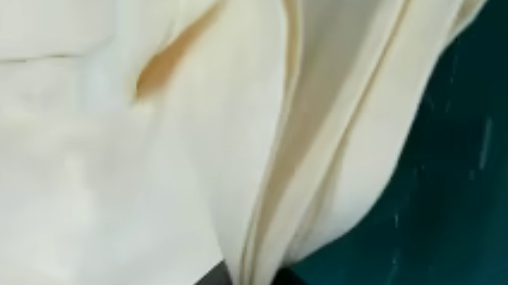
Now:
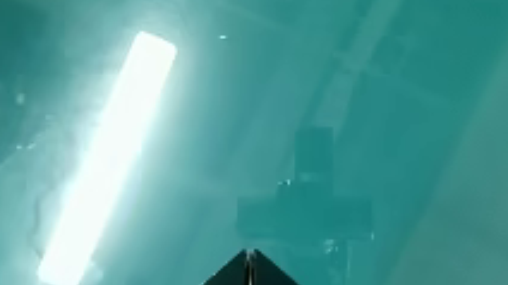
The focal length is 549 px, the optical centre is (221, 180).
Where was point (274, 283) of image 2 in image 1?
on the gripper
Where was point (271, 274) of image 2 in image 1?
on the gripper
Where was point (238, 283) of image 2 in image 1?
on the gripper
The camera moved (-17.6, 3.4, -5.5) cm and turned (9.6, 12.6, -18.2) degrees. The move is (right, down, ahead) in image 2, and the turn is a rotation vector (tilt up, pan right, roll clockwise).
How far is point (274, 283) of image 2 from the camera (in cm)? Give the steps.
Match in image 1: it moves with the camera, so can't triangulate
Estimated depth: about 13.9 cm
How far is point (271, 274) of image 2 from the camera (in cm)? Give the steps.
Match in image 1: it moves with the camera, so can't triangulate
Estimated depth: about 14.6 cm
